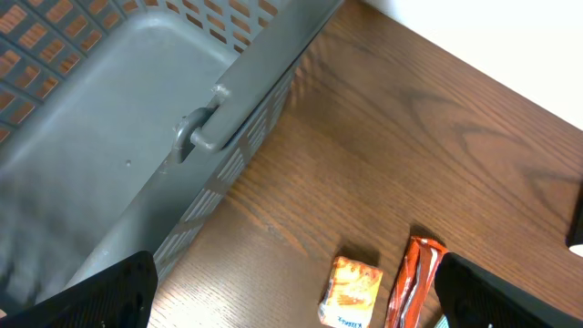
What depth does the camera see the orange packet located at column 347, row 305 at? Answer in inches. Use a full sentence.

The distance between the lens and the orange packet located at column 347, row 305 is 12.6 inches.

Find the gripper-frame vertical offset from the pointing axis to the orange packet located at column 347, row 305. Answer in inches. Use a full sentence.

The gripper's vertical error to the orange packet located at column 347, row 305, expressed in its own frame, is 8.2 inches down.

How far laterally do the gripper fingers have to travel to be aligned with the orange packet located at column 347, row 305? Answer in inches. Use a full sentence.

For the fingers to line up with the orange packet located at column 347, row 305, the hand should shift 2.3 inches right.

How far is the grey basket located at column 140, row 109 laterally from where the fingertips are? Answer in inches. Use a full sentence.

For the fingers to line up with the grey basket, the hand should shift 6.9 inches left.

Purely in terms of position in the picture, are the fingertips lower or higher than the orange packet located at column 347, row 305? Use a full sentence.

The fingertips are higher in the picture.

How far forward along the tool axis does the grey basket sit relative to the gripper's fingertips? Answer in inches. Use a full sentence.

To be level with the grey basket, the gripper must still advance 10.1 inches.

